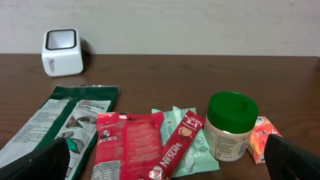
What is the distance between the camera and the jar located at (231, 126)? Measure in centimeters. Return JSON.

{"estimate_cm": 25}

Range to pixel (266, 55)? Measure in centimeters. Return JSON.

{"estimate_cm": 62}

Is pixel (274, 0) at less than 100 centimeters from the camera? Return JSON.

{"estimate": true}

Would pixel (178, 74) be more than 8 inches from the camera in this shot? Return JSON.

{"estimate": true}

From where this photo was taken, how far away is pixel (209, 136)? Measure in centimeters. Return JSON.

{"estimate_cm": 28}

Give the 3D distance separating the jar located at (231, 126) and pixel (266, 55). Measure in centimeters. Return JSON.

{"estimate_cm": 48}

